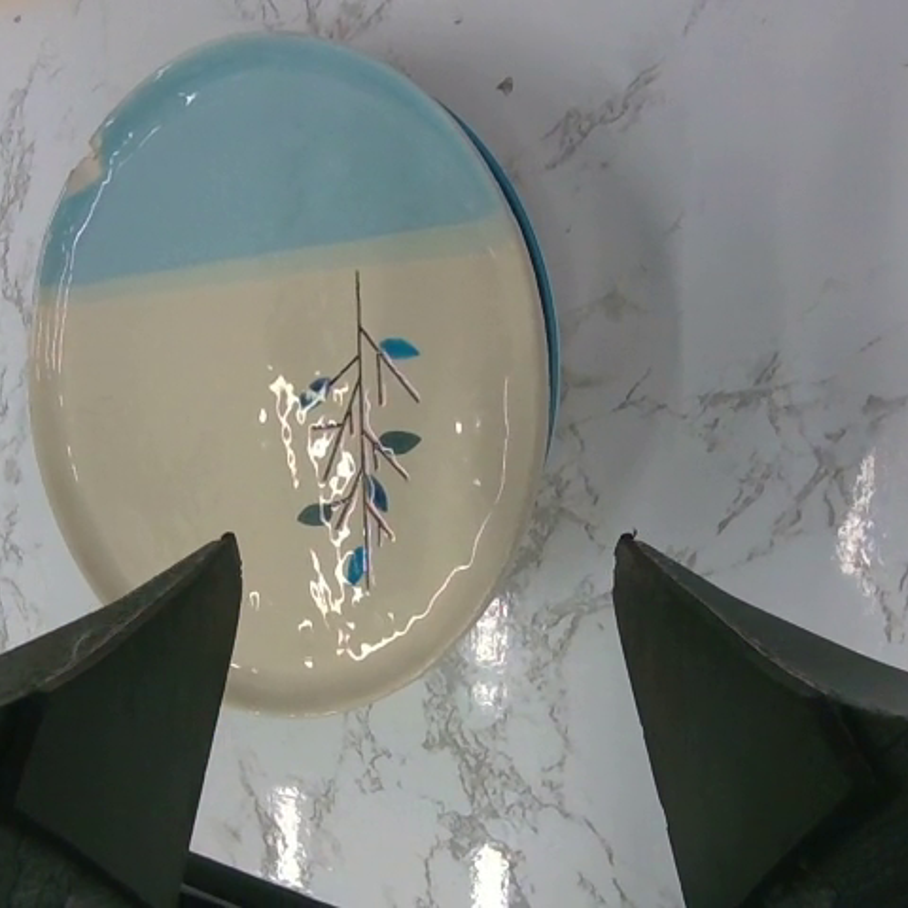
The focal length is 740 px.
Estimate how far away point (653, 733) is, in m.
0.124
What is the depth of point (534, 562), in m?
0.246
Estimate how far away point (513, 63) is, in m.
0.228
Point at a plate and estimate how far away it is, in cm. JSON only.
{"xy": [290, 345], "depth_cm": 22.4}
